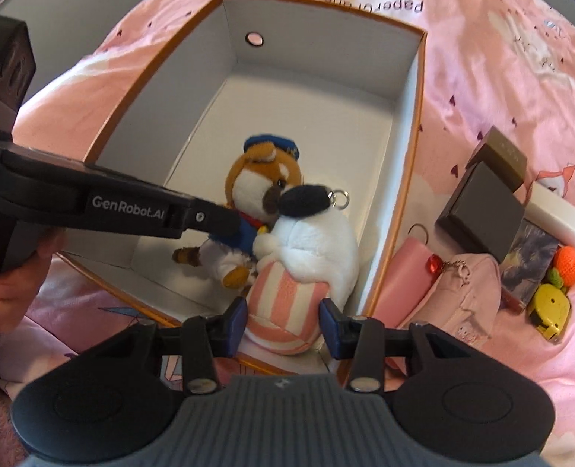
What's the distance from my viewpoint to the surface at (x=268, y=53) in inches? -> 11.5 inches
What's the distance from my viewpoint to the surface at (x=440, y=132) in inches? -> 10.7 inches
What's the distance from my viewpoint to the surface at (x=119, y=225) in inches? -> 3.5 inches
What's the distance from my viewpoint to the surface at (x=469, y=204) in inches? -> 8.4 inches
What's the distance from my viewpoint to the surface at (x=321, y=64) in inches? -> 11.2 inches
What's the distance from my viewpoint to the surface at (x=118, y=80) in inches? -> 10.1 inches
